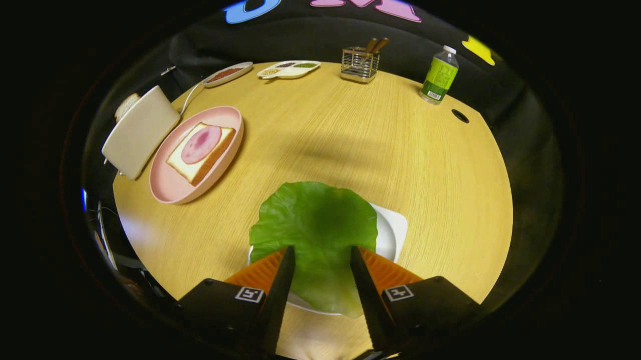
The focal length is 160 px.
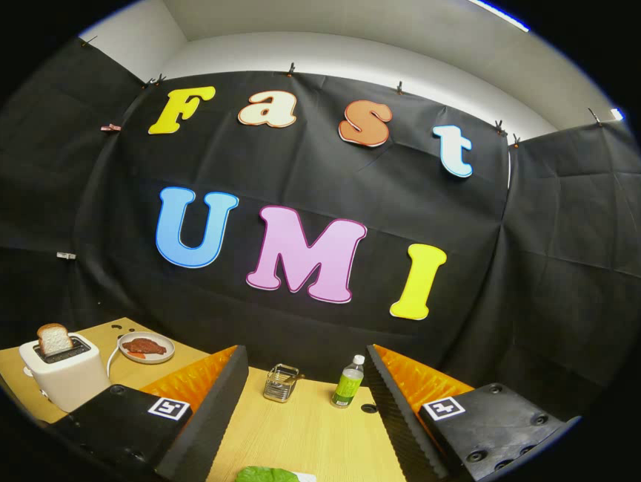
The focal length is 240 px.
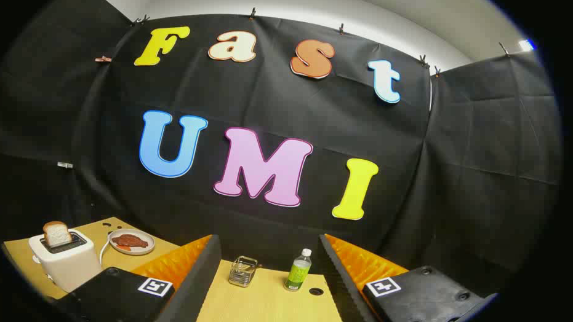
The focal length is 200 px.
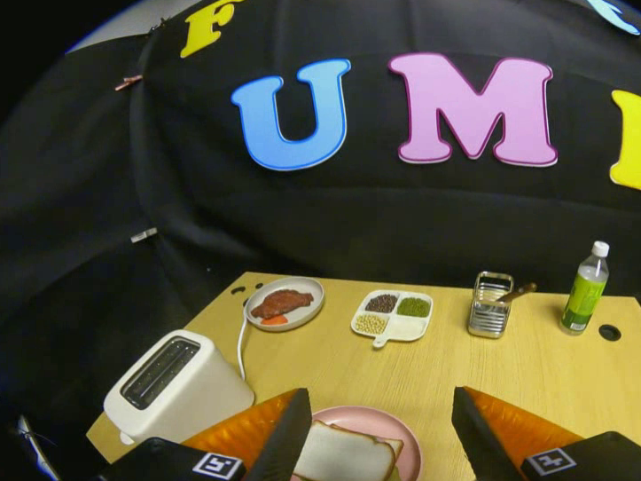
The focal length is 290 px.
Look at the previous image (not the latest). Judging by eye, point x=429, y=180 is 0.831m from the camera.
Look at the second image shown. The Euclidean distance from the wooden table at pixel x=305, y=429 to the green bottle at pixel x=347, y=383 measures 0.190m.
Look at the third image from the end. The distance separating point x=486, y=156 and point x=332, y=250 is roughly 0.833m.
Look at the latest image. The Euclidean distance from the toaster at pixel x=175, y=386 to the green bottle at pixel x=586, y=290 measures 0.664m.
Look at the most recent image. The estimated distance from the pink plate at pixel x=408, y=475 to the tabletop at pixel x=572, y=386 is 0.320m.
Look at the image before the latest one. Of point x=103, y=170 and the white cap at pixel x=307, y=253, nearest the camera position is the white cap at pixel x=307, y=253.
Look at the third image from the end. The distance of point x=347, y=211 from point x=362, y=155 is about 0.241m.
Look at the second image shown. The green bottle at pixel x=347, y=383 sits 0.542m from the camera.
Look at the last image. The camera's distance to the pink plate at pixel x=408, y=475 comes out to 0.235m.
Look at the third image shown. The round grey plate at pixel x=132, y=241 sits 0.565m from the camera.
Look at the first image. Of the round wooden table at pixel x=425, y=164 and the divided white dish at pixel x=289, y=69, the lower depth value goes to the round wooden table.
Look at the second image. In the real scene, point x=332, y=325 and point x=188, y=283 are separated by 0.540m, point to point.
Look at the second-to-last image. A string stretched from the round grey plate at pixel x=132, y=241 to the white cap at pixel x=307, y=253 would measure 0.682m.
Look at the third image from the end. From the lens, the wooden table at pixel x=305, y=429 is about 0.419m away.
